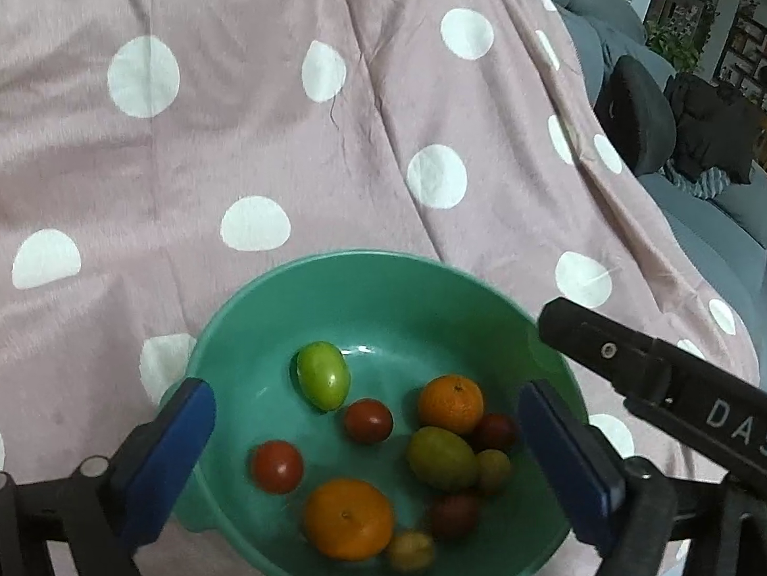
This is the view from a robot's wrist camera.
Prompt: Rotating the picture 90 degrees counterclockwise, which would sit farther left, the green fruit at column 323, row 375 or the small yellowish fruit at column 410, row 552?
Response: The green fruit

Prompt: Along the camera's left-right direction, which way would the red tomato at column 277, row 467 have to move to get farther from the smaller orange at column 450, row 404: right or left?
Response: Left

Prompt: If someone looks at this photo as it is, which side, left or right, should they search for the pink cloth at column 173, row 184?
Response: Left

Prompt: If a horizontal line sweeps up the photo from its bottom edge, which would it touch first, the small yellowish fruit at column 410, row 552 or the yellow-green oval fruit at column 442, row 457?
Response: The small yellowish fruit

Prompt: Which is horizontally closer to the right edge of the image, the yellow-green oval fruit at column 442, row 457 or the red tomato at column 277, row 467?
Response: The yellow-green oval fruit

